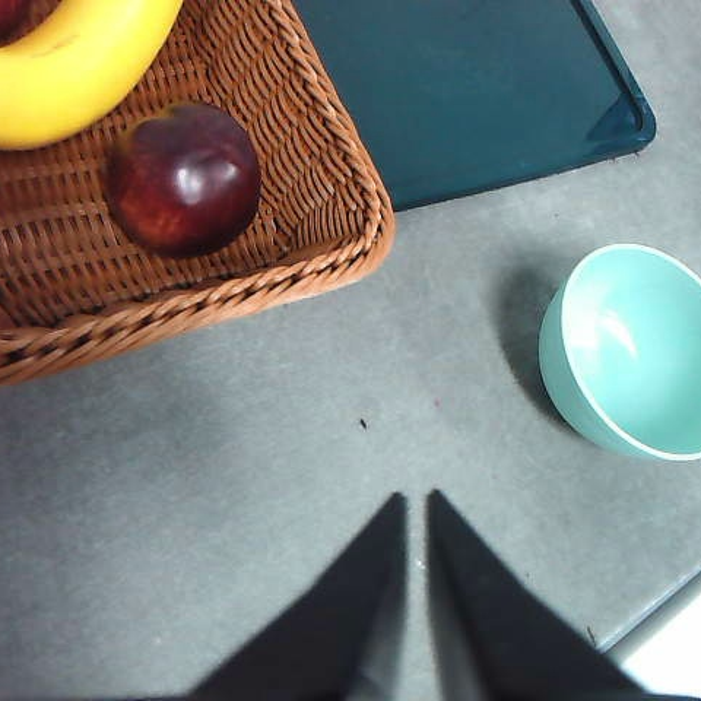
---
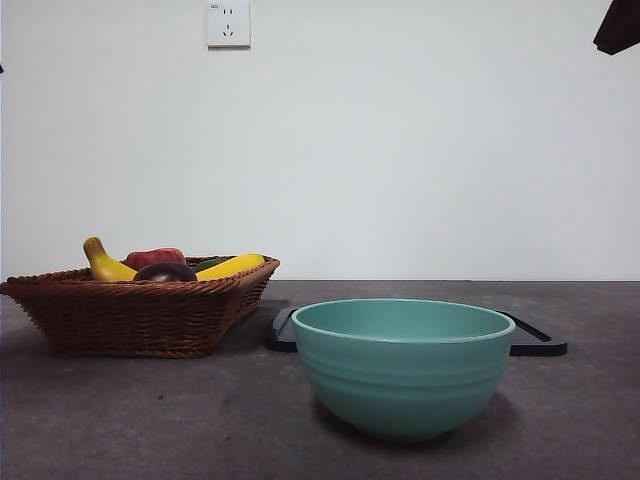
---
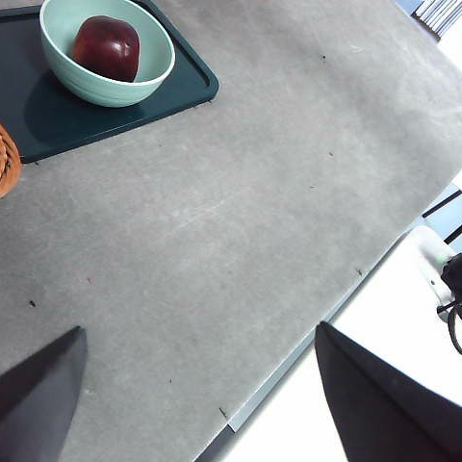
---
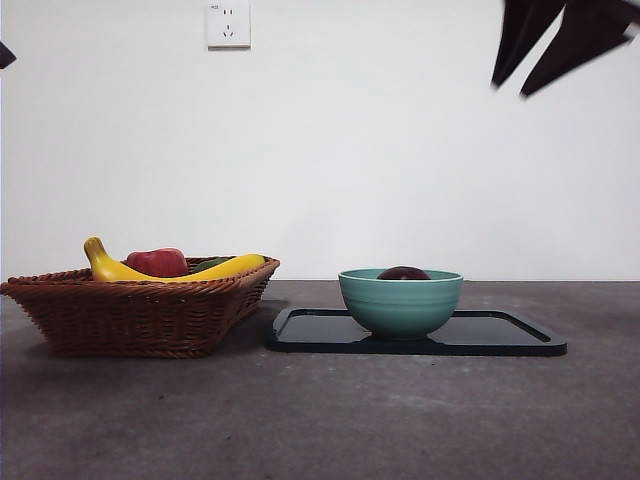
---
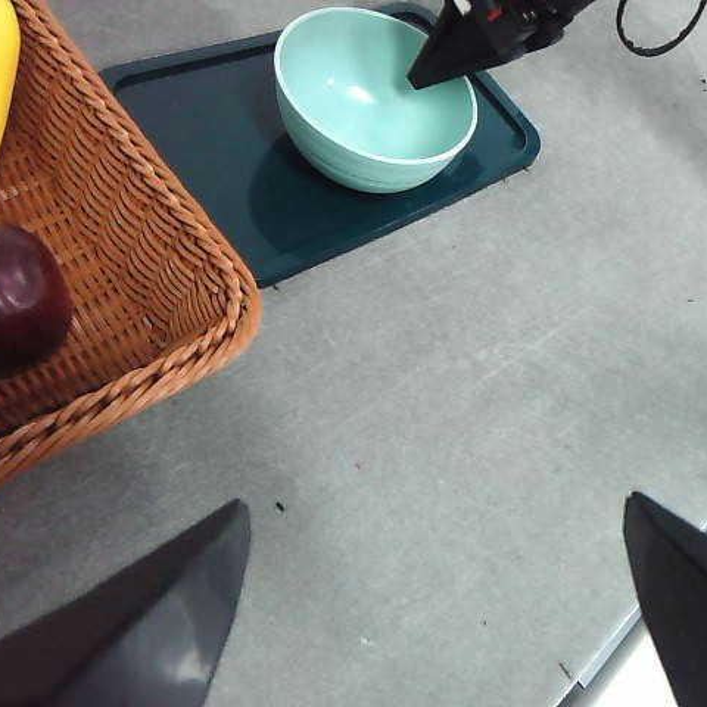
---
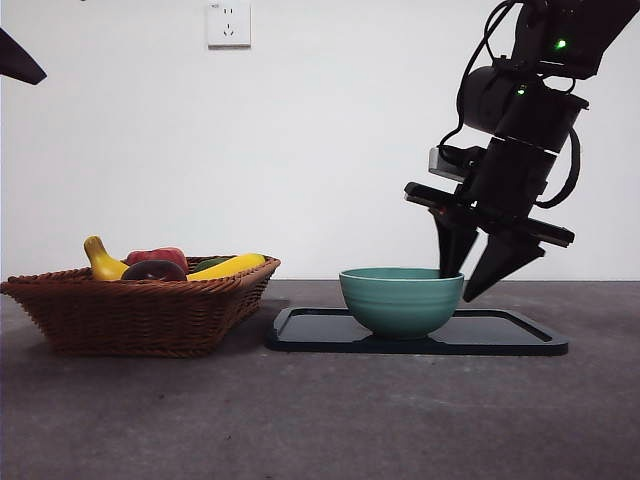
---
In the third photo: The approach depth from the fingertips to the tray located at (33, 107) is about 30 centimetres.
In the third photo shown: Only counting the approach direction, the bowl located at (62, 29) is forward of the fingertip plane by 34 centimetres.
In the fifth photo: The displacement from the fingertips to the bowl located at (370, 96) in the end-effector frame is 5 centimetres left, 8 centimetres up and 37 centimetres forward.
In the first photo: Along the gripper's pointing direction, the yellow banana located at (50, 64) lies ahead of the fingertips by 19 centimetres.
